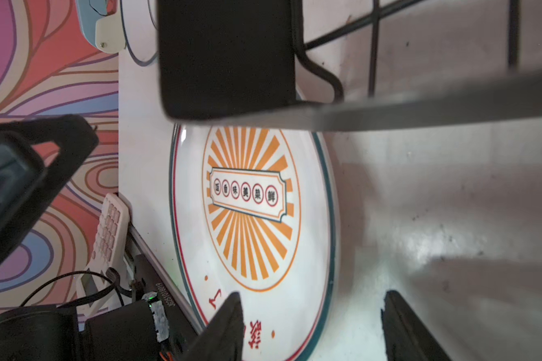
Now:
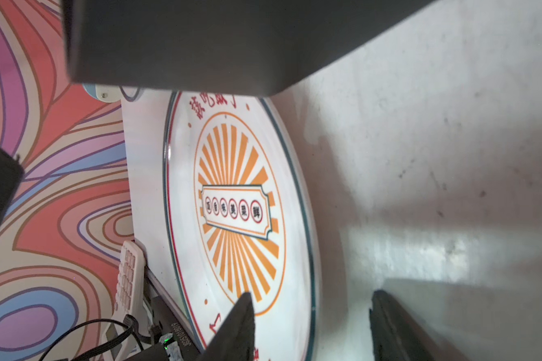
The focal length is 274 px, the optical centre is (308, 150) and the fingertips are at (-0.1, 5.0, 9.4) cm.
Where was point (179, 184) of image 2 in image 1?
[187, 164]
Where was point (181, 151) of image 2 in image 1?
[193, 134]
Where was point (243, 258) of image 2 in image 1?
[252, 238]
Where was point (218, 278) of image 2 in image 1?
[221, 256]
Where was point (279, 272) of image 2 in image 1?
[290, 252]
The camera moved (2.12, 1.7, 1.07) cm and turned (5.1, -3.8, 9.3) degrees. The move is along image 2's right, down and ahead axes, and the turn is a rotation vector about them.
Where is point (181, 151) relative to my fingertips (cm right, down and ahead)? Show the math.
Same point in image 1: (193, 134)
Lens distortion: small
Without the rotation = (193, 134) rotated by (-5.1, 3.8, -9.3) degrees = (214, 175)
Shift in x = 214 - 181 = 33 px
Pixels from centre = 214 - 308 = -94 px
Depth = (focal length * move right - pixels from centre * move ahead) / shift = (274 * 2.12 - (-94) * 1.07) / 33 = (580.88 - (-100.58)) / 33 = 681.46 / 33 = 20.7 cm
Right of the camera = (x - centre x) * depth / focal length = (181 - 308) * 20.7 / 274 = -9.6 cm
Down from the camera = (y - centre y) * depth / focal length = (151 - 150) * 20.7 / 274 = 0.1 cm
From the fingertips = (right, down, depth) - fingertips = (-9.6, 0.1, 20.7) - (-0.1, 5.0, 9.4) = (-9.5, -4.9, 11.3) cm
Would the fingertips close on that exact spot? no
